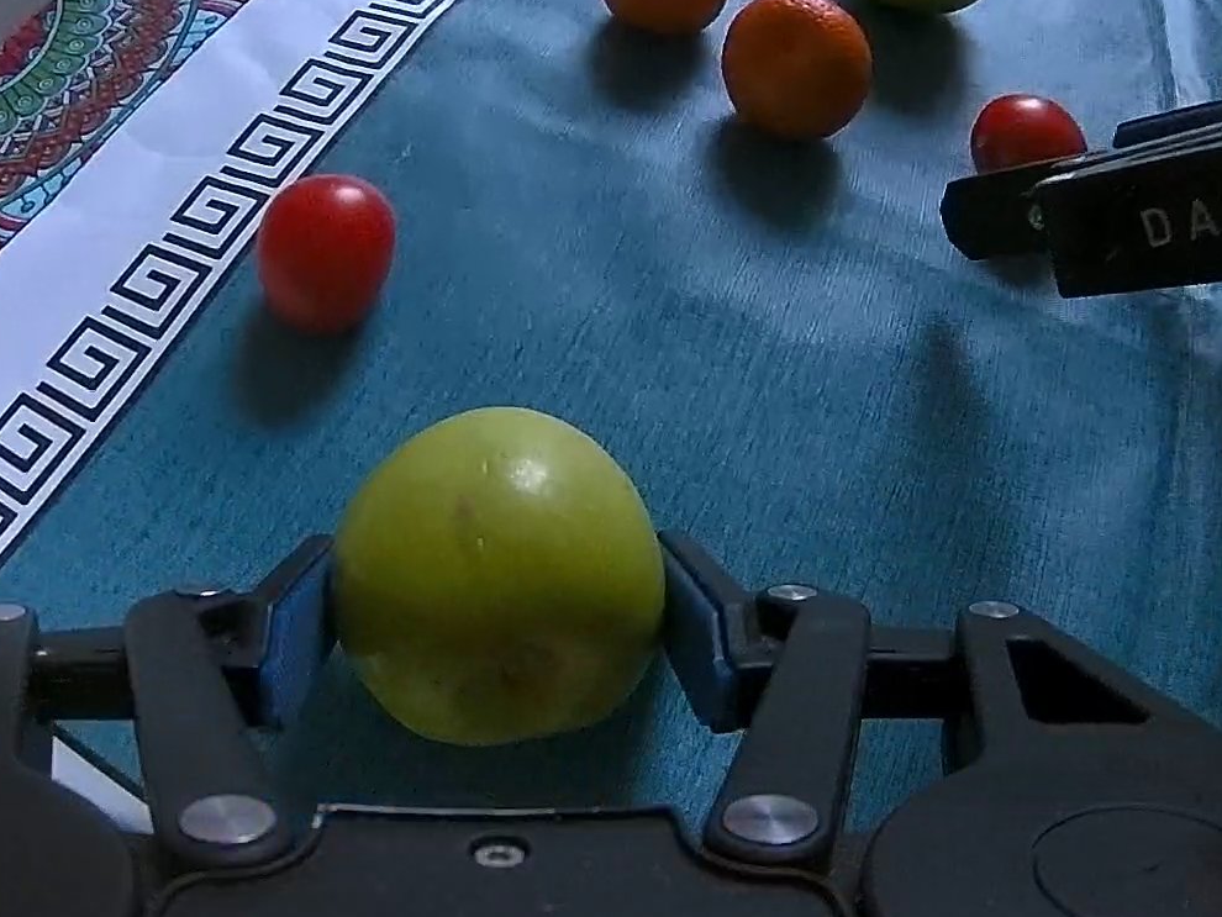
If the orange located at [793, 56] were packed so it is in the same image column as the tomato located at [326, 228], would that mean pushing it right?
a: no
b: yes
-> a
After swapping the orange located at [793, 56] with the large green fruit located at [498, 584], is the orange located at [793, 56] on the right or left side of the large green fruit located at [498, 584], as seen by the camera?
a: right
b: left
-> b
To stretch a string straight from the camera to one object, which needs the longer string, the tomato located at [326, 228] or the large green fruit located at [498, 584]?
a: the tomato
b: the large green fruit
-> a
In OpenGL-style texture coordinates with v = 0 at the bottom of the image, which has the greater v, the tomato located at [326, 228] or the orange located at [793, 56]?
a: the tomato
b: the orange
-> b
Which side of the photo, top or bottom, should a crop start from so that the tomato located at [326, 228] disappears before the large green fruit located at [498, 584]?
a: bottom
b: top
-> b
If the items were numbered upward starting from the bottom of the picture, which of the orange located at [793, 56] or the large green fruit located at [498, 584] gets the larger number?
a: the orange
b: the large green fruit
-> a
